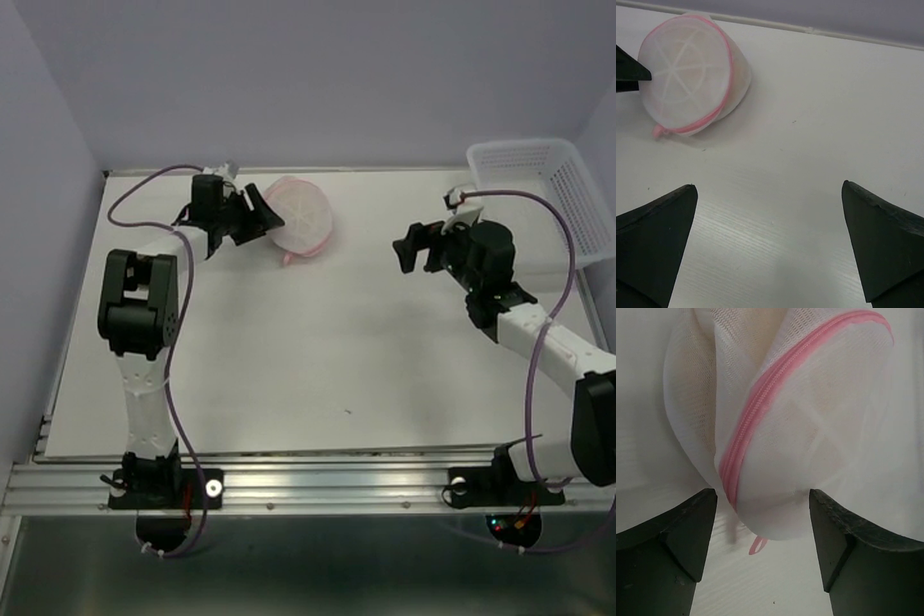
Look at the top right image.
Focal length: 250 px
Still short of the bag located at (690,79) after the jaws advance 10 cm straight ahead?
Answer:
Yes.
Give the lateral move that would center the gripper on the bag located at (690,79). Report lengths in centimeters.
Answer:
11.2 to the left
